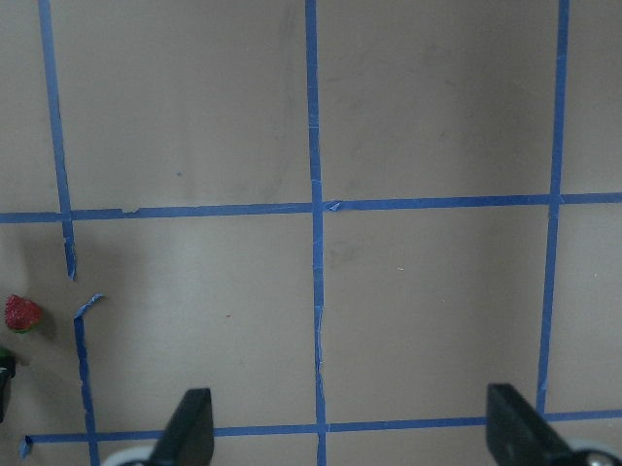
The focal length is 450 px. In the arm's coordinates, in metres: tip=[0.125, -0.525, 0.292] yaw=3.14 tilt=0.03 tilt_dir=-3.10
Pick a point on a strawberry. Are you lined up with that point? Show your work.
Strawberry: at (22, 315)
Going straight down, the gripper lands at: (317, 262)
Gap right in the picture ≈ -0.280 m
Gap up in the picture ≈ -0.037 m
Picture right, in the arm's axes = (cos(yaw), sin(yaw)) = (cos(3.14), sin(3.14)) = (-1.000, 0.002)
Picture up, in the arm's axes = (-sin(yaw), cos(yaw)) = (-0.002, -1.000)
Move = gap right × picture right + gap up × picture up = -0.280 × (-1.000, 0.002) + (-0.037) × (-0.002, -1.000) = (0.280, 0.036) m
New position = tip + move = (0.125, -0.525) + (0.280, 0.036) = (0.405, -0.489) m
Distance to move = √(0.280² + 0.036²) = 0.282 m
Lined up (within 0.02 m)? 0.282 ≥ 0.02, so no
